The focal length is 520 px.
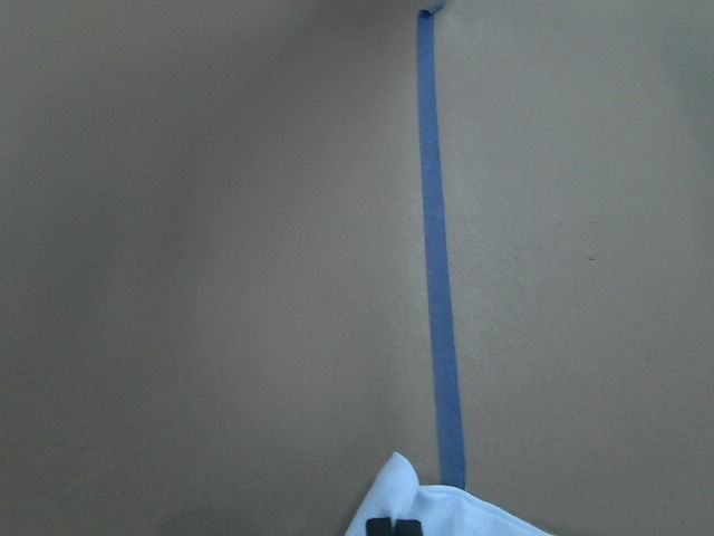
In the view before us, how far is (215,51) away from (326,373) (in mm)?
188

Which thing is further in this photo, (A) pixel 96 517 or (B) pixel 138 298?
(B) pixel 138 298

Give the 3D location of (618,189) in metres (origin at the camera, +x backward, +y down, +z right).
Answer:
(-0.267, -0.042, 0.134)

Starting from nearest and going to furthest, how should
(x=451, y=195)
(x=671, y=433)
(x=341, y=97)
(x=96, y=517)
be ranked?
1. (x=96, y=517)
2. (x=671, y=433)
3. (x=451, y=195)
4. (x=341, y=97)

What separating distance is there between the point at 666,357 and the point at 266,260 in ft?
0.588

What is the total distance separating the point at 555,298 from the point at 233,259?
0.143 metres

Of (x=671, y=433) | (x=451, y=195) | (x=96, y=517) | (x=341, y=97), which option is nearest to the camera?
(x=96, y=517)

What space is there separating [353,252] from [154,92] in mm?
134

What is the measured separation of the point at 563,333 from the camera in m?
0.225

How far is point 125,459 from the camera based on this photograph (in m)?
0.184

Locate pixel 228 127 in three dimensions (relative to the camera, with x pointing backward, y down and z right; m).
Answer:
(-0.258, -0.071, -0.064)

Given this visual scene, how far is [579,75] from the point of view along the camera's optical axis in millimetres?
304

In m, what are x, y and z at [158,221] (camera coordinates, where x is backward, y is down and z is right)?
(-0.230, -0.022, -0.088)

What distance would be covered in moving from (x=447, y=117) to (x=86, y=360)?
206 millimetres

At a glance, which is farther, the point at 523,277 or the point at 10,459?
the point at 523,277

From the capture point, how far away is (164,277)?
21.8 cm

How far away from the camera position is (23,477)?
177 millimetres

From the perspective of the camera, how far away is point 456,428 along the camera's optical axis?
7.92 inches

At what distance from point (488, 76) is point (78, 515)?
28.2 centimetres

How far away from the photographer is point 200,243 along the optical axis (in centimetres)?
22.7

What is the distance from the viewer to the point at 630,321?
0.760 feet

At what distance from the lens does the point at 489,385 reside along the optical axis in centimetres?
21.1
